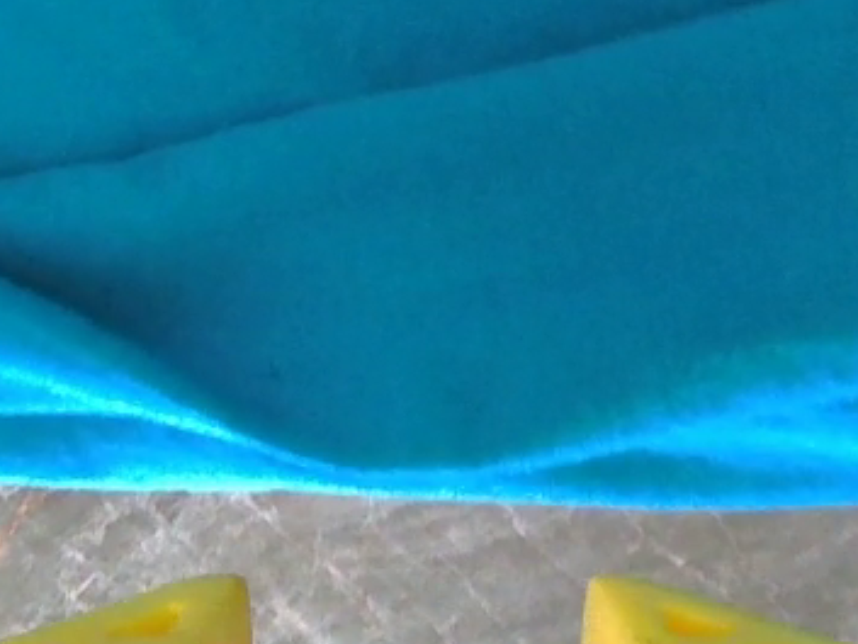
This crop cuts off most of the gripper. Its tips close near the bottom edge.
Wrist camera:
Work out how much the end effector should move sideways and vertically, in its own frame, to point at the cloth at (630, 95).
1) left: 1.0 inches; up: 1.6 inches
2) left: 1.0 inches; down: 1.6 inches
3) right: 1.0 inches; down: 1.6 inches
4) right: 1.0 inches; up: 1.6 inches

4

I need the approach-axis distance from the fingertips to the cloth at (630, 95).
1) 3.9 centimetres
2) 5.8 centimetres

1

